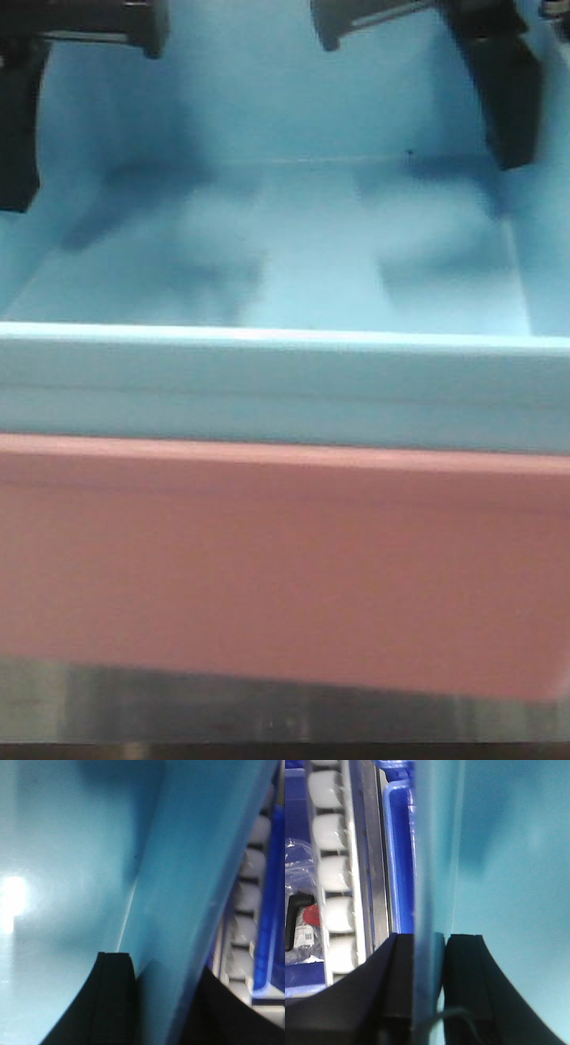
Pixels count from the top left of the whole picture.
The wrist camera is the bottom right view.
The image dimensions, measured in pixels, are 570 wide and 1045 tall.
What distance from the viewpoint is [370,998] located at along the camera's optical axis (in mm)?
74

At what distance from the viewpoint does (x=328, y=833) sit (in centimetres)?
25.3

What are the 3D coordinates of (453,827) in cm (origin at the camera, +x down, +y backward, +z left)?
(-4.6, -18.0, -1.6)

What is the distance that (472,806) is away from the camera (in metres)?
0.18

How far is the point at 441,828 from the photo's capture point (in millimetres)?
163

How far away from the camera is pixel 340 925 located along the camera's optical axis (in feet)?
0.83

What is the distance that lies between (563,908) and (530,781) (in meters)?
0.08

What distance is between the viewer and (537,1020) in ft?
0.24

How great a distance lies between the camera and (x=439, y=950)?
0.10 meters

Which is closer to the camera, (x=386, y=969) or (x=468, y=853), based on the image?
(x=386, y=969)

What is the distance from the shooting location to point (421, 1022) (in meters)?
0.08

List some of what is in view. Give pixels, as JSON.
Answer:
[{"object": "dark blue bin", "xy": [398, 866]}, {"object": "clear plastic bag", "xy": [293, 867]}]

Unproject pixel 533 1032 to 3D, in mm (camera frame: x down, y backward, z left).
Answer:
(28, -67, -23)

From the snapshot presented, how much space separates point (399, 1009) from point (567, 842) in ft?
0.46

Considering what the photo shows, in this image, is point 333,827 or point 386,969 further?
point 333,827

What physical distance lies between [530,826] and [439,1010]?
0.13 meters

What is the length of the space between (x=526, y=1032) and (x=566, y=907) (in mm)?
130

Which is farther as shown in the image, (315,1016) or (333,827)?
(333,827)
